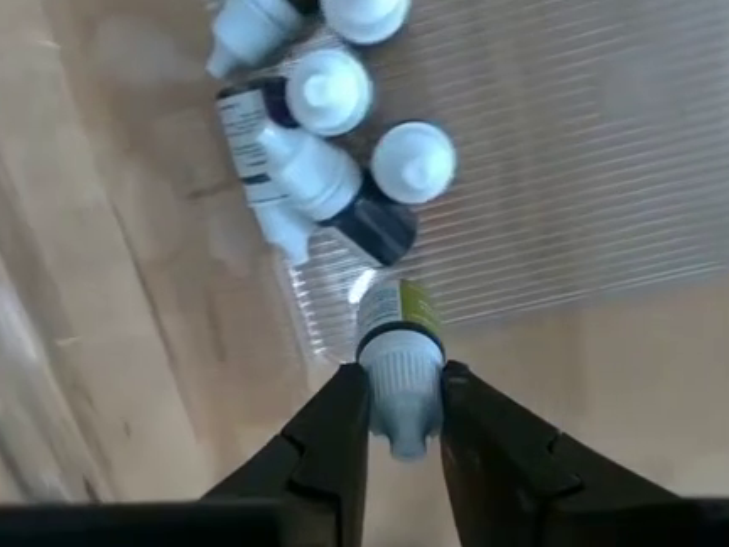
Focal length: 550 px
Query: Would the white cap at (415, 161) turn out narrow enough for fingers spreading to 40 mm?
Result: Yes
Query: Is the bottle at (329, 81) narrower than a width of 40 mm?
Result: Yes
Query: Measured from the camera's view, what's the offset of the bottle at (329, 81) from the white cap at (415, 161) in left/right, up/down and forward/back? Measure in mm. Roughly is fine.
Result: 20 left / 13 up / 15 back
